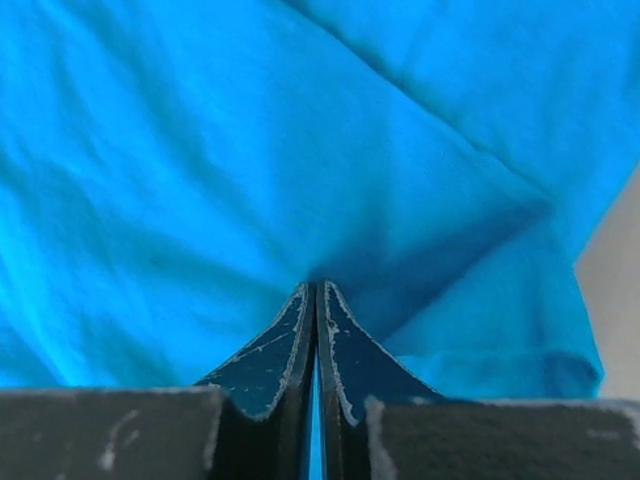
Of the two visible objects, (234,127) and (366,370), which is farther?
(234,127)

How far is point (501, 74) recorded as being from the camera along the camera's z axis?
0.13 m

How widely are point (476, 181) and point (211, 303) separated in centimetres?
8.1

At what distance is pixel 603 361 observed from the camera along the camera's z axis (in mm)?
153

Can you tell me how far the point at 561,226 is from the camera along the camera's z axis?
136 mm

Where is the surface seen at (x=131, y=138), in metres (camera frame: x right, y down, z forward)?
(-0.050, -0.027, 0.135)

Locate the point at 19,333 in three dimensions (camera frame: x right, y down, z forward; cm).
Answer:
(-8.8, 2.7, 15.2)

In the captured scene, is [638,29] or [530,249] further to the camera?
[530,249]

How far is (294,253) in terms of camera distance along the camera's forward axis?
14.3 centimetres

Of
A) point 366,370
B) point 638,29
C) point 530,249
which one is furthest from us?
point 530,249

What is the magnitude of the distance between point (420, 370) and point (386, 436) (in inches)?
4.80

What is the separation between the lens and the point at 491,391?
151 millimetres

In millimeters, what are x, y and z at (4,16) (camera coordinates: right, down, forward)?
(-79, -56, 127)

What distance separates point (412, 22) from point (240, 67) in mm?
44

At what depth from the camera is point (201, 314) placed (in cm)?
15.0

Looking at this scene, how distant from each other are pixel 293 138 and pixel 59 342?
91 millimetres

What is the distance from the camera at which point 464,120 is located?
0.428ft

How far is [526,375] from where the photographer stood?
0.15 metres

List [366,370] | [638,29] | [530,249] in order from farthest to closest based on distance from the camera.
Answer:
[530,249], [638,29], [366,370]

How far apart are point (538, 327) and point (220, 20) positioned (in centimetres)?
11.8

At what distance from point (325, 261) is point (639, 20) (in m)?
0.10

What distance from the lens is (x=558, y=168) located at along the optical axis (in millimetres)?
131

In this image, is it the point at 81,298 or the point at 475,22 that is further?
the point at 81,298
